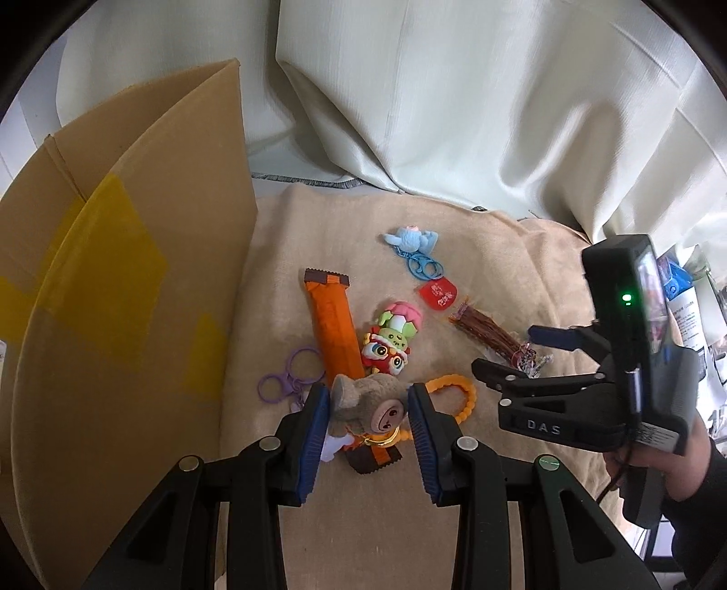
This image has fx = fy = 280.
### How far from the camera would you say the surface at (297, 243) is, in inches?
9.9 in, roughly.

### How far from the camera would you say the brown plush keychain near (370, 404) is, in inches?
Maybe 4.4 in.

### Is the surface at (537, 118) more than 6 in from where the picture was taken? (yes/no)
yes

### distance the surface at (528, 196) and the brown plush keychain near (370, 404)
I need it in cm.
Around 32.5 cm.

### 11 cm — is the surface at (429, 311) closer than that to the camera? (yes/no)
no

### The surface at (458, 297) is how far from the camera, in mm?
It's 246 mm away.

